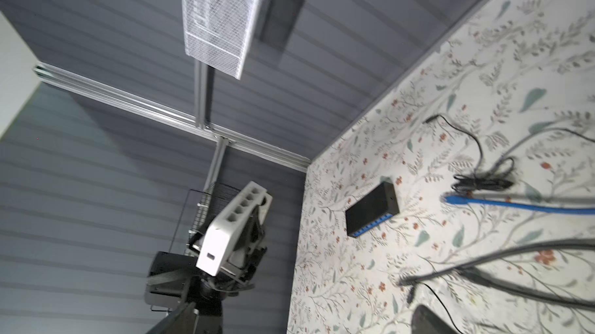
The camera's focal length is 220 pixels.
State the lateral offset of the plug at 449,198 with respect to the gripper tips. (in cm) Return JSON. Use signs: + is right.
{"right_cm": 22.6}
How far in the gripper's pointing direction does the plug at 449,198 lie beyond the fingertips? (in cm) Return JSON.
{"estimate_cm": 22.9}
